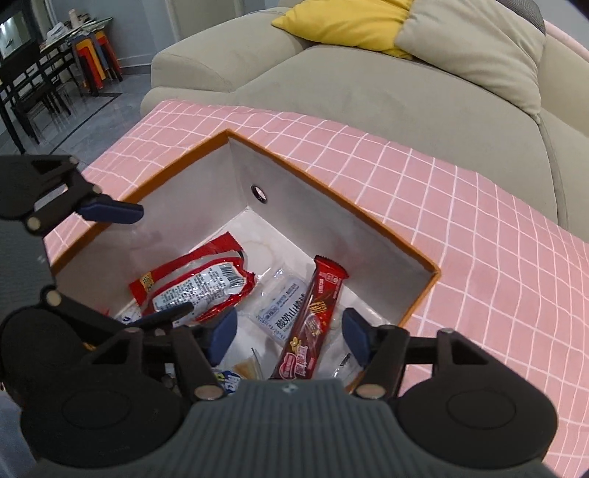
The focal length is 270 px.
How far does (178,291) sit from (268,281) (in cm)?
8.7

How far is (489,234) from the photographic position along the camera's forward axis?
28.0 centimetres

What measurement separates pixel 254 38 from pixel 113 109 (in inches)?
55.99

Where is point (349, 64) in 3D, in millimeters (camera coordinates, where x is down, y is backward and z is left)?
(-426, -527, -137)

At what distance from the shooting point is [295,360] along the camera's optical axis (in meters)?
0.187

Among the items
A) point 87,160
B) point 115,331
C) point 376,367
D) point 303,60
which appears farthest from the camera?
point 87,160

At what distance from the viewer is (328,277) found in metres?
0.228

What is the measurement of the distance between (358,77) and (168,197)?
18.99 inches

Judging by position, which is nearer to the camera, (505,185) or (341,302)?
(341,302)

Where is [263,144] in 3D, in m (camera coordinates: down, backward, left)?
(-0.149, -0.377, 0.039)

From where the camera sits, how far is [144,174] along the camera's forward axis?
0.358 meters

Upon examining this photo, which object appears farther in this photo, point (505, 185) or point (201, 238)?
point (505, 185)

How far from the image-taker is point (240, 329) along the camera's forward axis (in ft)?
0.794

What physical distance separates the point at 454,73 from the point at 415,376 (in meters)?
0.690

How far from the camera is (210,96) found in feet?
1.709

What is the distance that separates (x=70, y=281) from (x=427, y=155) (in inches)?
18.66

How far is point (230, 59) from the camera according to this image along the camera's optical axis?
0.539 meters

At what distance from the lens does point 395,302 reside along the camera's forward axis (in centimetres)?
19.8

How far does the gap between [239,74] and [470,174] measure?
1.739 feet

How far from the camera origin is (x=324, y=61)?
1.803 ft

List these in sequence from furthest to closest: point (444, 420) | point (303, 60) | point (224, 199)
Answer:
point (303, 60)
point (224, 199)
point (444, 420)

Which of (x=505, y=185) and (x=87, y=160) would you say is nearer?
(x=505, y=185)

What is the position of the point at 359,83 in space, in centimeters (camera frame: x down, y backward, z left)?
(-33.4, -47.6, -14.0)
